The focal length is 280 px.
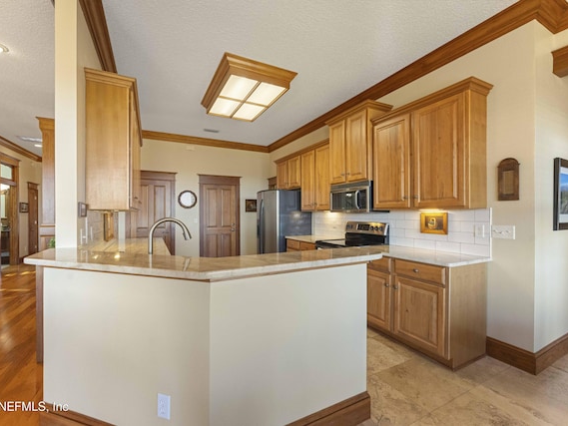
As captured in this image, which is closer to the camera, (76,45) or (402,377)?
(76,45)

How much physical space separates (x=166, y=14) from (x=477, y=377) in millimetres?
3658

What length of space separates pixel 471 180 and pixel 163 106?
3.93 meters

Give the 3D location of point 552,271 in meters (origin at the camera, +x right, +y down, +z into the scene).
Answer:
(2.18, 0.48, 2.32)

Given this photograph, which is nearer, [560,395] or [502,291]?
[560,395]

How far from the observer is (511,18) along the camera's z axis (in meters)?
2.23

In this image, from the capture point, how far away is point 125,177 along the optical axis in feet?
6.96

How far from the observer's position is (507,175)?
7.54 feet

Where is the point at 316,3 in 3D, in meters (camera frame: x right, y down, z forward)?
(0.24, -1.57, 2.08)

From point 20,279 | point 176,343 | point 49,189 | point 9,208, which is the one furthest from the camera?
point 9,208

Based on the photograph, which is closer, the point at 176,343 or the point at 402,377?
the point at 176,343

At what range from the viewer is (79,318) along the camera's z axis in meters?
1.41

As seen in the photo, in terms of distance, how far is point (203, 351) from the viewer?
1223mm

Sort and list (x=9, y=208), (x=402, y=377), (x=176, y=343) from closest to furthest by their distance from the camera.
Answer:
(x=176, y=343) → (x=402, y=377) → (x=9, y=208)

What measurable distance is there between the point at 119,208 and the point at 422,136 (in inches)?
106

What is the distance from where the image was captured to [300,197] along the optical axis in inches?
193

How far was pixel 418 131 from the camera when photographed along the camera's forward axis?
2.65m

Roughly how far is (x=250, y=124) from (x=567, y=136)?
13.1ft

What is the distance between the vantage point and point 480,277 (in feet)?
7.86

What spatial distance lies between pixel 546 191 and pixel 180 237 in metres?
5.41

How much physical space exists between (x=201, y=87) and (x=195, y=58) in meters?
0.64

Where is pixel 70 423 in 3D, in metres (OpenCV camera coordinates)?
(-1.12, 1.10, 1.42)

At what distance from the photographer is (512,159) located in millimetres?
2268
